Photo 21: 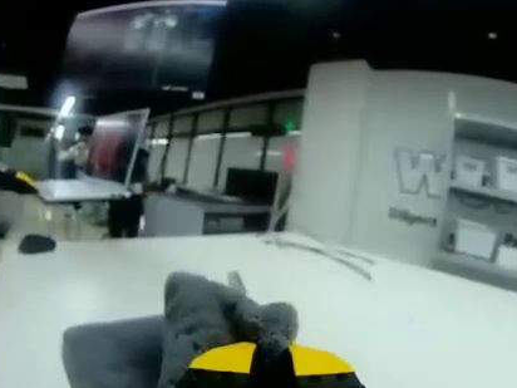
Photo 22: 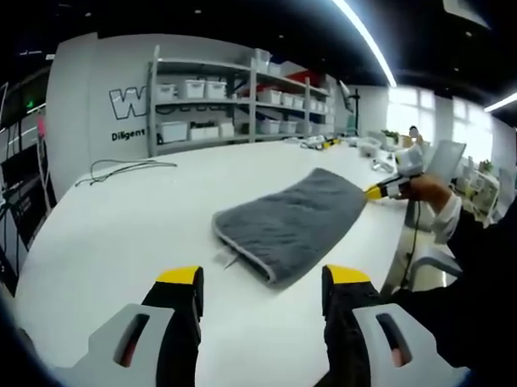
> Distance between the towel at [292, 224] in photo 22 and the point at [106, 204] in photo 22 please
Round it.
Around 0.5 m.
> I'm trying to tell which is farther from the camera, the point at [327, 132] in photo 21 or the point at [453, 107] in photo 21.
The point at [327, 132] in photo 21, by depth.
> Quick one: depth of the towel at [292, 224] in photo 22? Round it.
0.3 m or so.
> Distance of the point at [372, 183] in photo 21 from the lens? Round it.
Somewhere near 2.7 m.
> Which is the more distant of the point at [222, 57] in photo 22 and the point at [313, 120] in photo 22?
That would be the point at [313, 120] in photo 22.
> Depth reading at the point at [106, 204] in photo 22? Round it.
The point at [106, 204] in photo 22 sits about 0.4 m away.
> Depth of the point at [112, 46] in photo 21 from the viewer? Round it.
Roughly 0.7 m.
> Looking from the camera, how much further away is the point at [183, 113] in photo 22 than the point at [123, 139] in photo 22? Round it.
Depth difference is 0.5 m.
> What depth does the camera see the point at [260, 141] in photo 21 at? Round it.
Estimated at 4.2 m.
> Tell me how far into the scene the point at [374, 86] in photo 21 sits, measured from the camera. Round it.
About 2.7 m.
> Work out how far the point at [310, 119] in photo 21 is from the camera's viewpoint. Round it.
I'd estimate 3.0 m.
